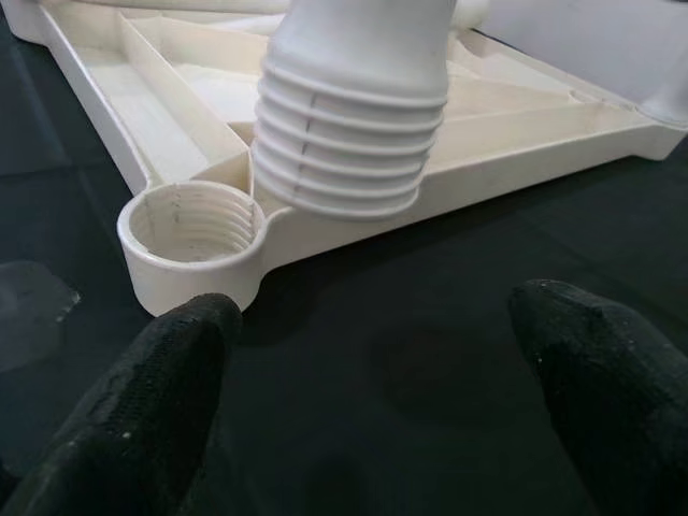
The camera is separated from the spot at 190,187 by 179 mm.
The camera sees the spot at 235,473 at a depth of 152 mm.
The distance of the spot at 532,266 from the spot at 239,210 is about 183 mm.
